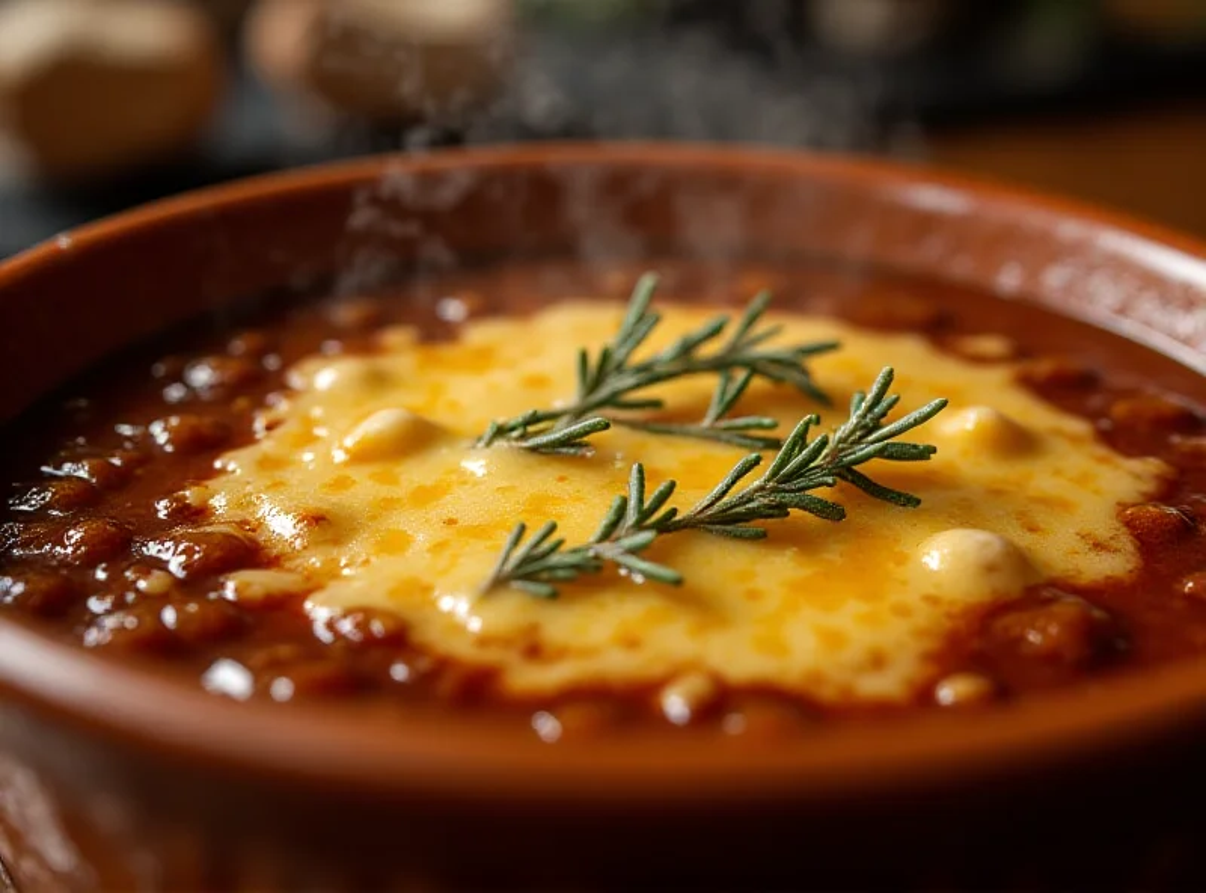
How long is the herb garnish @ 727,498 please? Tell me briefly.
The true length of the herb garnish @ 727,498, not its pixel size, is 6.5cm.
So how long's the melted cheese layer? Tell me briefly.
The real-world length of the melted cheese layer comes to approximately 12.5cm.
